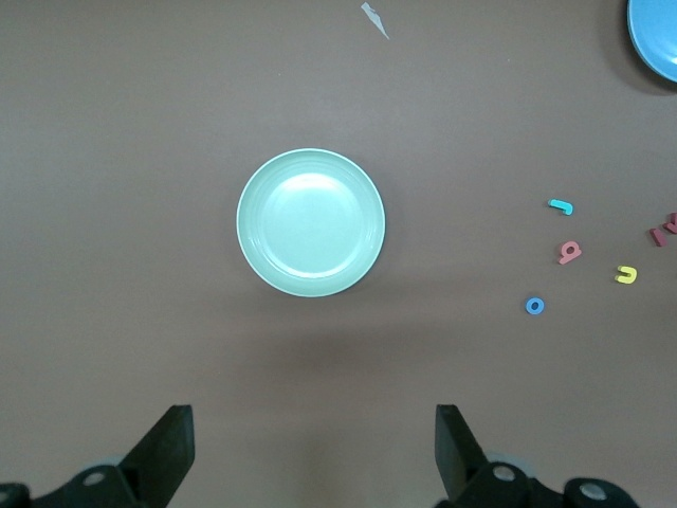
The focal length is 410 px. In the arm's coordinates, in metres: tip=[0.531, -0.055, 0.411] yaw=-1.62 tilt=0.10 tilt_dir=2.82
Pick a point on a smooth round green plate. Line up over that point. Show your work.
Smooth round green plate: pixel (311, 217)
Where the gripper would land: (342, 248)
Gap right in the image ≈ -0.042 m
Gap up in the image ≈ 0.044 m
Image right, in the arm's axes = (cos(yaw), sin(yaw)) = (cos(-1.62), sin(-1.62)) = (-0.049, -0.999)
Image up, in the arm's axes = (-sin(yaw), cos(yaw)) = (0.999, -0.049)
Move = gap right × image right + gap up × image up = -0.042 × (-0.049, -0.999) + 0.044 × (0.999, -0.049) = (0.046, 0.040) m
New position = tip + move = (0.531, -0.055) + (0.046, 0.040) = (0.577, -0.015) m
Length of the move = √(0.046² + 0.040²) = 0.061 m
Lined up before the move (within 0.02 m)? 0.061 ≥ 0.02, so no
